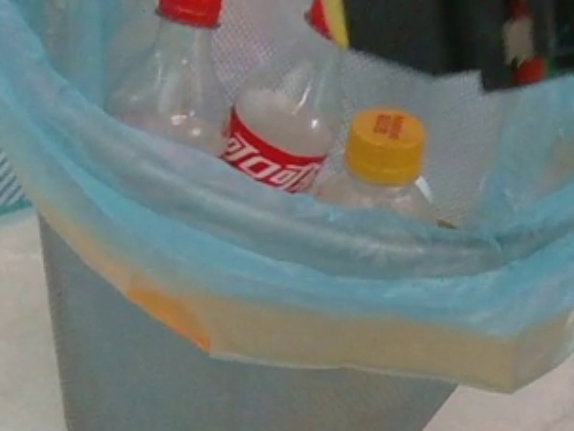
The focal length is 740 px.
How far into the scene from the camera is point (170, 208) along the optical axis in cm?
20.7

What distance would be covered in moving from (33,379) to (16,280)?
0.269ft

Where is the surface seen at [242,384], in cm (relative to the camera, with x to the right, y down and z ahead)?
(-1.6, 6.3, 27.4)

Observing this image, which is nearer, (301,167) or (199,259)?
(199,259)

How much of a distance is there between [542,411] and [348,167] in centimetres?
33.4

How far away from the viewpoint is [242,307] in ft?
0.70

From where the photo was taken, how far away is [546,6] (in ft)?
0.53

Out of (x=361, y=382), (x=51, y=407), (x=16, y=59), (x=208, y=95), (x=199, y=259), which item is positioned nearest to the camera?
(x=199, y=259)

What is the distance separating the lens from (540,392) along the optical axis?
0.54 meters

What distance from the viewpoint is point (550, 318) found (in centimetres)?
22.0

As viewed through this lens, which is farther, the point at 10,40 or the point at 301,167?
the point at 301,167

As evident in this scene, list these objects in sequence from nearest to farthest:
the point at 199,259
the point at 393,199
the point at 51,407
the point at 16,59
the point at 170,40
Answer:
1. the point at 199,259
2. the point at 16,59
3. the point at 393,199
4. the point at 170,40
5. the point at 51,407

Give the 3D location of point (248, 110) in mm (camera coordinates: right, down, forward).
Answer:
(-20, -57, 416)

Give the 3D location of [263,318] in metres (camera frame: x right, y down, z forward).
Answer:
(-0.007, 0.030, 0.215)

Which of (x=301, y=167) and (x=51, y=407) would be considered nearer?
(x=301, y=167)

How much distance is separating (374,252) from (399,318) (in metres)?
0.02

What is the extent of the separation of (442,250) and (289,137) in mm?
219

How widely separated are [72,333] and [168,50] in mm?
146

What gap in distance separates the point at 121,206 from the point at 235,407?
11.1 cm

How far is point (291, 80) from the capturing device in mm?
416

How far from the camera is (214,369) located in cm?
27.3

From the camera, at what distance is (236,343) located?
0.23 metres

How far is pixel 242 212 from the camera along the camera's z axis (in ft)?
0.67
